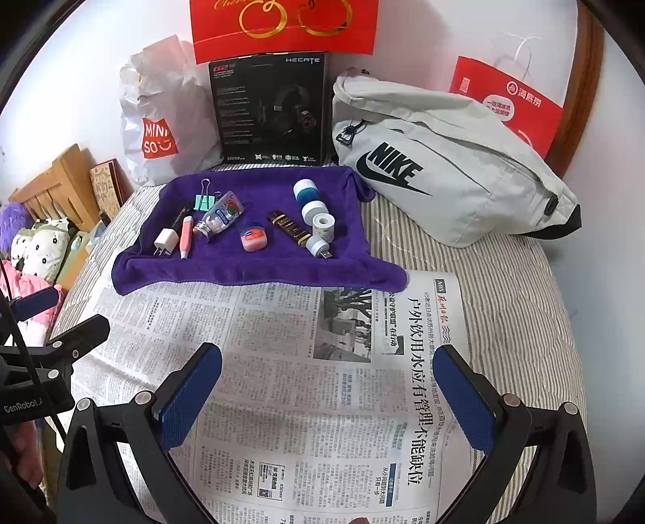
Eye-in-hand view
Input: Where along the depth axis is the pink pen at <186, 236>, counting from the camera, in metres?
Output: 0.320
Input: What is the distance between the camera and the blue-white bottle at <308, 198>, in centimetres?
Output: 34.0
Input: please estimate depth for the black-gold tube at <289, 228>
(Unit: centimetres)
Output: 33.2
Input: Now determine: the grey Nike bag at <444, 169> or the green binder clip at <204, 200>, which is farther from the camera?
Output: green binder clip
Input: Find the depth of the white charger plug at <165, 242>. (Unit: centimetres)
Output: 29.6
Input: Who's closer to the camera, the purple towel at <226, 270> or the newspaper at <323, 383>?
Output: newspaper
